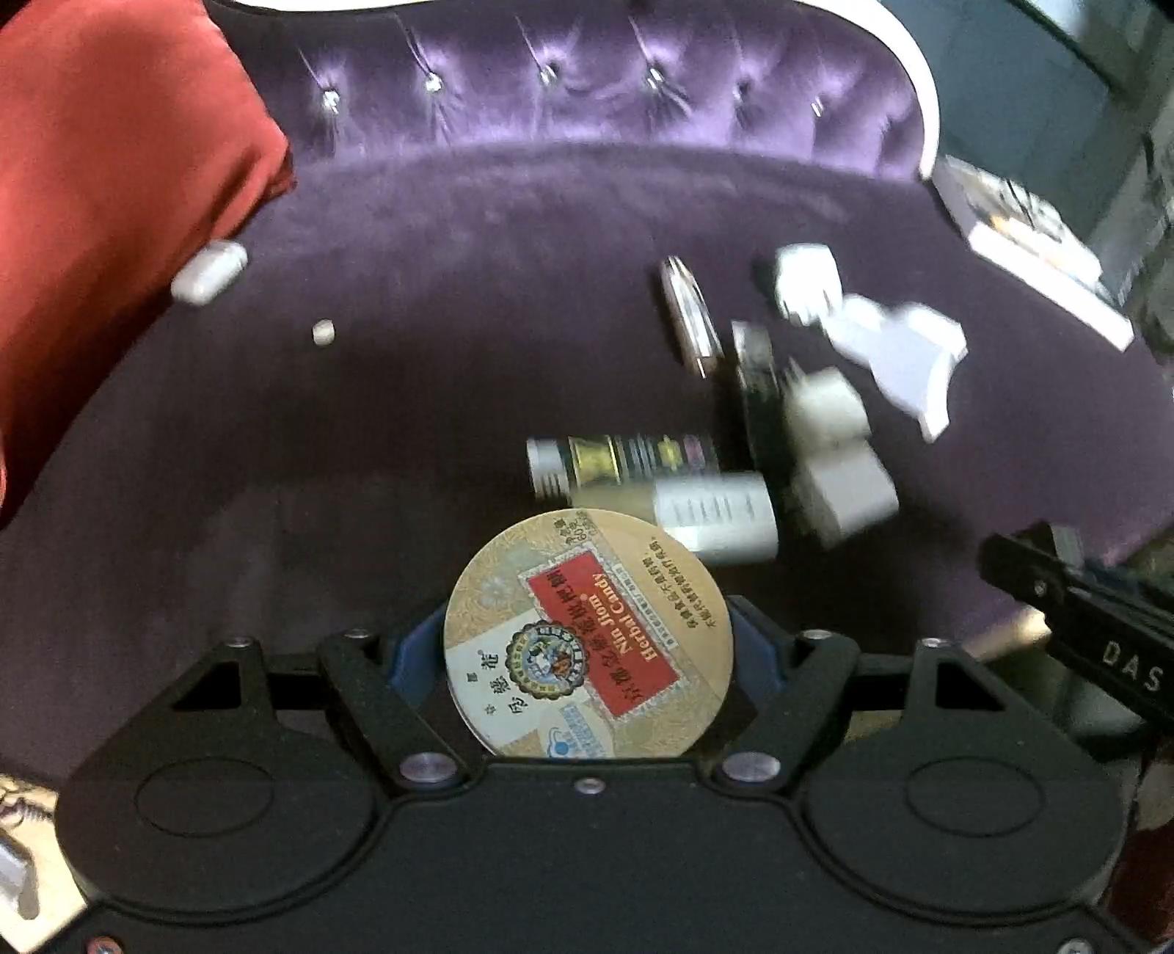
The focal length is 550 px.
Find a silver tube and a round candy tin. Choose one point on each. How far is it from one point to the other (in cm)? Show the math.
Silver tube: pixel (690, 312), depth ≈ 27.1 cm
Round candy tin: pixel (588, 632), depth ≈ 12.1 cm
Gap in the image plane ≈ 13.0 cm
Depth gap = 27.1 - 12.1 = 15.0 cm
Distance = √(gap in the image plane² + depth gap²) = √(13.0² + 15.0²) = 19.8 cm
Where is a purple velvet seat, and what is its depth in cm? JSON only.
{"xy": [513, 242], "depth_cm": 31.3}
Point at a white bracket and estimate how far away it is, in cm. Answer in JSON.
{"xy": [902, 359], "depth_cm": 26.4}
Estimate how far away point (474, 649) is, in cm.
11.7
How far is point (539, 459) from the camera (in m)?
0.220
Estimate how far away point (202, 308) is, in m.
0.262
